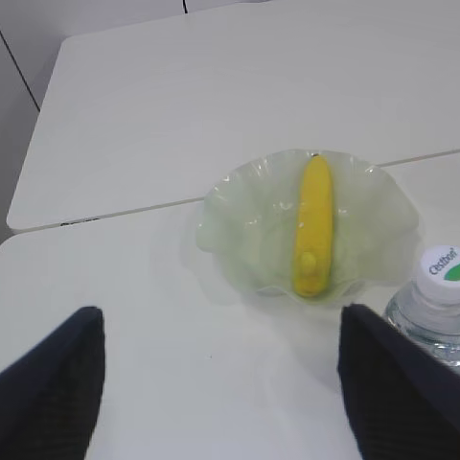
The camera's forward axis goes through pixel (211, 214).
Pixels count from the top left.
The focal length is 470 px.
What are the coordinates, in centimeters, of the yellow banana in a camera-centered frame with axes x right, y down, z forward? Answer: (10.6, 0.5, 48.8)
